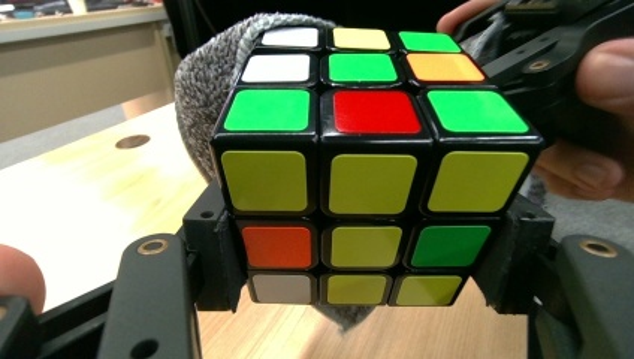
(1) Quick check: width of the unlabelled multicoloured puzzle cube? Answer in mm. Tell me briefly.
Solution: Around 63 millimetres across.
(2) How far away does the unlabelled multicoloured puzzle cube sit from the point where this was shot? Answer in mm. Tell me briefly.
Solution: Maybe 63 millimetres.
